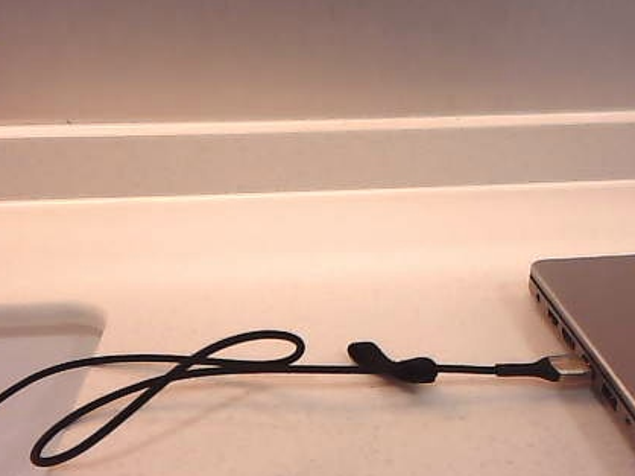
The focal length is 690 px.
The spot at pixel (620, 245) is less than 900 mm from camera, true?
yep
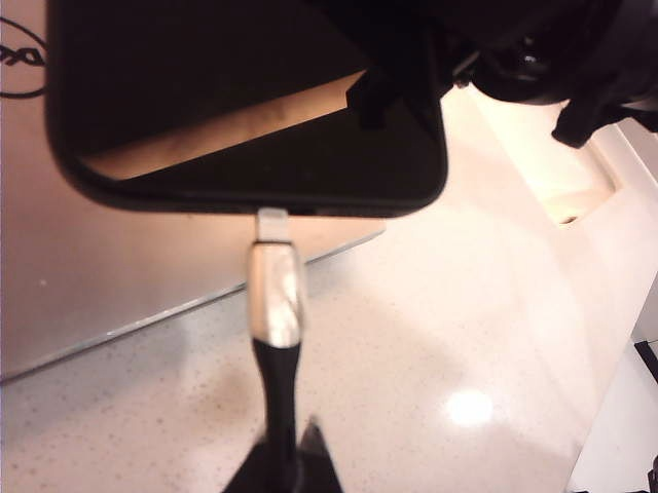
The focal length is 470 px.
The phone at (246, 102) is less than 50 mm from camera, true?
nope
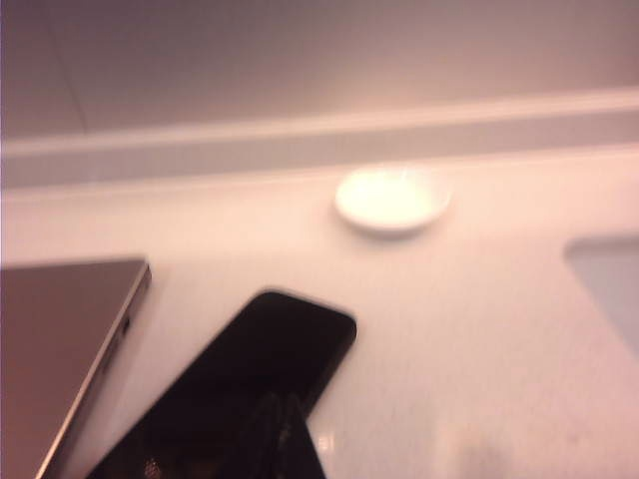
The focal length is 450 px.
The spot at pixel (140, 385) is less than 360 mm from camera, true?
yep
